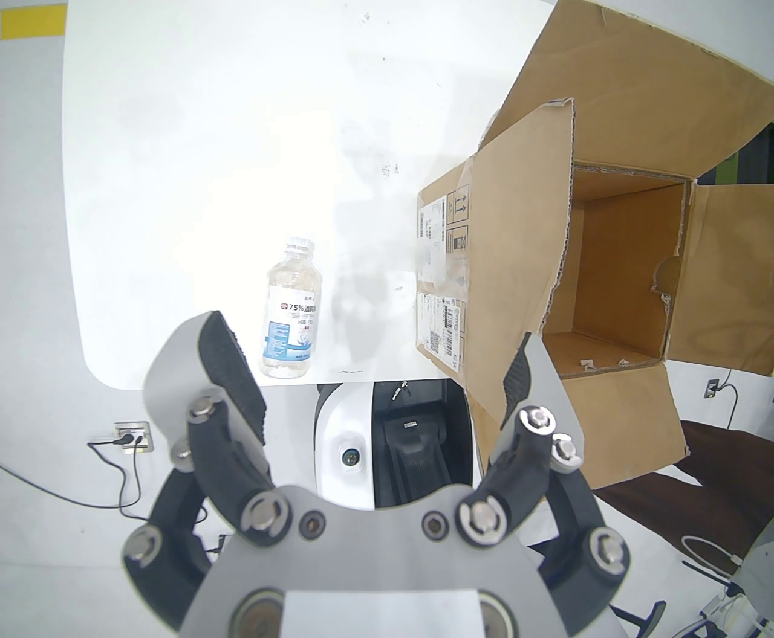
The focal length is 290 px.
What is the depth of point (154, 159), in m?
0.339
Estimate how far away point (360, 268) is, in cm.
42.1
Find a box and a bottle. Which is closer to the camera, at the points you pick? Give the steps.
Box: at (604, 272), depth ≈ 44.3 cm
Bottle: at (292, 307), depth ≈ 35.3 cm
Comparison: 35.3 < 44.3
Closer: bottle
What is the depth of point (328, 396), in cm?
82.8
